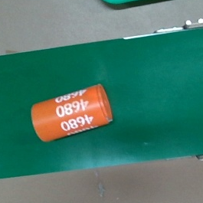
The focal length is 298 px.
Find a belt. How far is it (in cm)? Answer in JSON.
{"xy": [187, 96], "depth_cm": 34.6}
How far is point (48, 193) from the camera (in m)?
0.447
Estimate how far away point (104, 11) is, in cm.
40.2
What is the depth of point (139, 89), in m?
0.345
